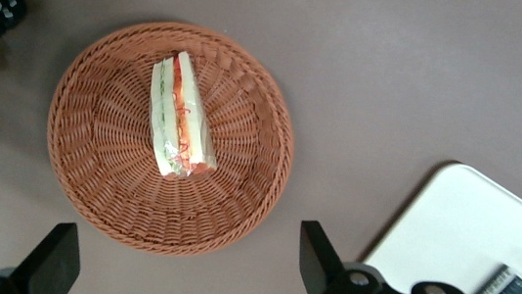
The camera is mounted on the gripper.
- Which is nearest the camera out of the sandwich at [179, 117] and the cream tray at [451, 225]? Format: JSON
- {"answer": "sandwich"}
